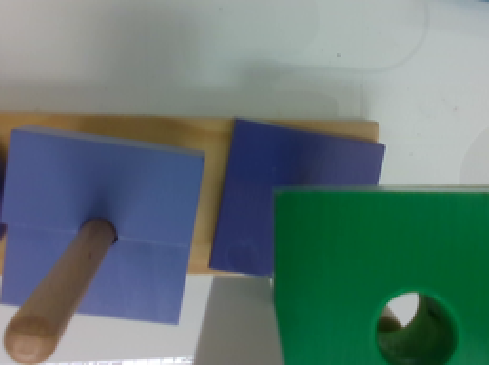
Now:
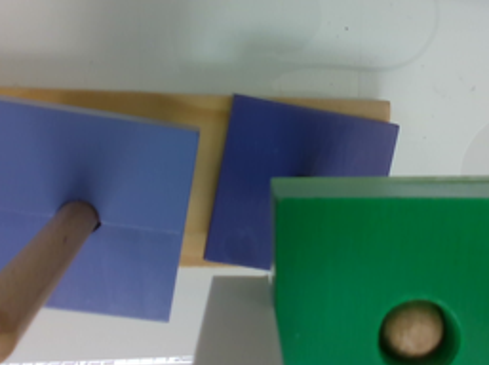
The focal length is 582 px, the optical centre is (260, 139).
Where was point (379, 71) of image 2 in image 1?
[369, 94]
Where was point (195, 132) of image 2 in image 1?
[200, 156]
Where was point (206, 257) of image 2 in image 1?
[211, 265]
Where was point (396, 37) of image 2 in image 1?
[384, 62]
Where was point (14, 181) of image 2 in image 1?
[42, 202]
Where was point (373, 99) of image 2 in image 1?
[363, 120]
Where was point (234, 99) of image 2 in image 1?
[236, 123]
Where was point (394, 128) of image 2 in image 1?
[381, 148]
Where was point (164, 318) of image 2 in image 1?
[174, 321]
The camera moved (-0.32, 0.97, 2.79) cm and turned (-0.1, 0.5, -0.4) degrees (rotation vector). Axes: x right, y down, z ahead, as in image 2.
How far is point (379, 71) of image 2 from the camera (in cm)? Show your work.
Same point in image 1: (369, 94)
Lens distortion: small
Without the rotation = (369, 94) rotated by (0.1, -0.5, 0.4) degrees = (364, 94)
Parallax in y = 94 - 71 = 23 px
Pixels from centre = 94 - 139 = -45 px
Depth = (focal length * move down - pixels from centre * move ahead) / parallax = (582 * 0.97 - (-45) * 2.79) / 23 = (564.54 - (-125.55)) / 23 = 690.09 / 23 = 30.0 cm
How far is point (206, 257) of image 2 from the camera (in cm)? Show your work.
Same point in image 1: (211, 265)
Lens distortion: small
Without the rotation = (211, 265) rotated by (0.1, -0.5, 0.4) degrees = (205, 264)
Parallax in y = 264 - 257 = 7 px, too small to triangulate
Depth by eye ≈ 27.5 cm
